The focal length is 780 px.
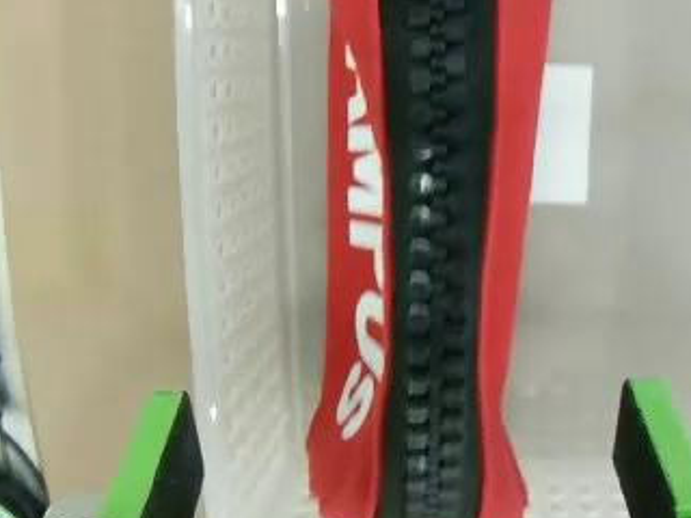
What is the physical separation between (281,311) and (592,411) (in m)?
0.128

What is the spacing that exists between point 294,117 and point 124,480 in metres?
0.182

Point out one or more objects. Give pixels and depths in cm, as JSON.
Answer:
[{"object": "pouch", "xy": [428, 234], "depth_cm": 18.3}]

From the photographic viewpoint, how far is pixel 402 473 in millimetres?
205

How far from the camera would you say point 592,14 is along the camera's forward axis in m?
0.259

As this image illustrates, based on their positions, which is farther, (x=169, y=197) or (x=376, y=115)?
(x=169, y=197)

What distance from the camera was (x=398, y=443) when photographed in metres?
0.202

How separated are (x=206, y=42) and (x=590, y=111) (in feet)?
0.453

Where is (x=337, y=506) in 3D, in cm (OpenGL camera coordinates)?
(-0.3, -7.5, -23.0)

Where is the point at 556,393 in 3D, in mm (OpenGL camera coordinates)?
(81, -54, -296)

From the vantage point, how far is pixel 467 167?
179mm

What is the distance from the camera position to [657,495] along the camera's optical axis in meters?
0.122

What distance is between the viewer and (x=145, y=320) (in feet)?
1.034

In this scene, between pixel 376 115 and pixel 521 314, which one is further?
pixel 521 314

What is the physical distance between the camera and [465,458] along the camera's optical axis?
199 mm

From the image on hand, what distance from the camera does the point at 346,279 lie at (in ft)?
0.715

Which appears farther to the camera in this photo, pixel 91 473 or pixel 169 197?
pixel 91 473

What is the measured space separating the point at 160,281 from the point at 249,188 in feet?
0.238
